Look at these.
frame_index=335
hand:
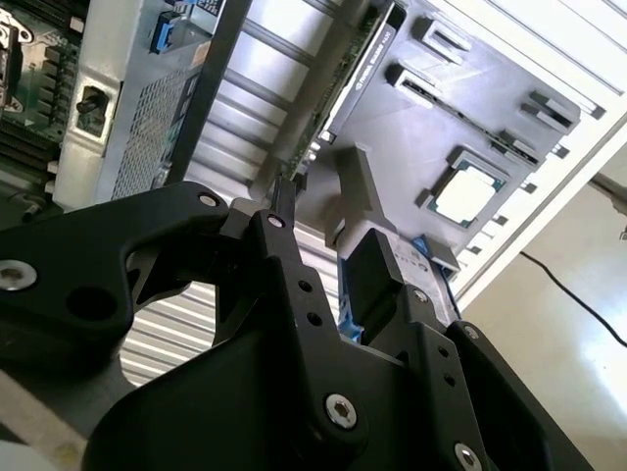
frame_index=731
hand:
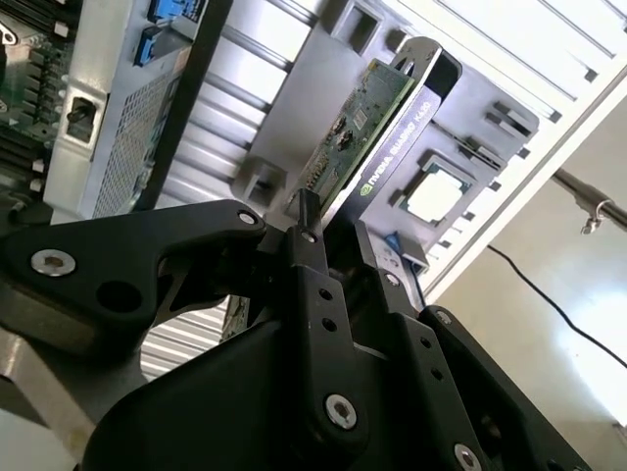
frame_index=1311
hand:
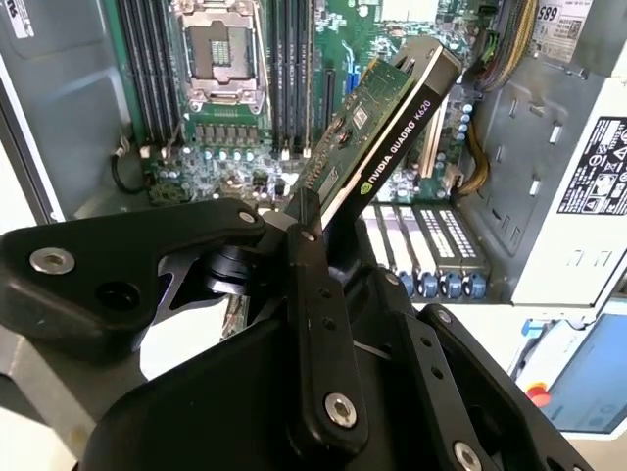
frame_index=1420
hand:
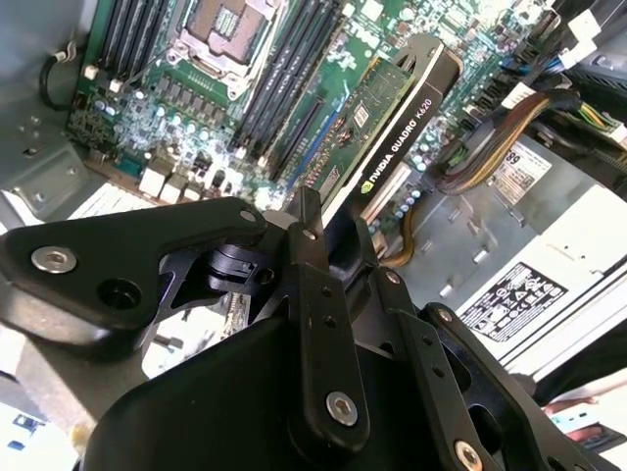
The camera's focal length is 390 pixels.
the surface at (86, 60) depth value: 322 mm
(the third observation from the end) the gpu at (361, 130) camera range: 140 mm
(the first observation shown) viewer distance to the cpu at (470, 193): 340 mm
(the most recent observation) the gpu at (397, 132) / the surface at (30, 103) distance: 285 mm
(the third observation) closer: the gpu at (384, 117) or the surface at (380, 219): the gpu at (384, 117)
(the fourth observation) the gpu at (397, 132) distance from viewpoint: 139 mm
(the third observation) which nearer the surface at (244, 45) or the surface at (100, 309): the surface at (100, 309)
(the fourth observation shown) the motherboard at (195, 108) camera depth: 339 mm
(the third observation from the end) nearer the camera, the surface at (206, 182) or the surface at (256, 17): the surface at (256, 17)
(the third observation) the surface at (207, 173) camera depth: 396 mm
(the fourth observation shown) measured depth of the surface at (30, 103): 282 mm
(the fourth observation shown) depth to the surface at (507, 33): 315 mm
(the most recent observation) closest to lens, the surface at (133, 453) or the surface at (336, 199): the surface at (133, 453)
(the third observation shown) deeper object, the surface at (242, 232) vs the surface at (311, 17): the surface at (311, 17)
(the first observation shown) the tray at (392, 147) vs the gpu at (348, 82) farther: the tray
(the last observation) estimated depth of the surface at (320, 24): 309 mm
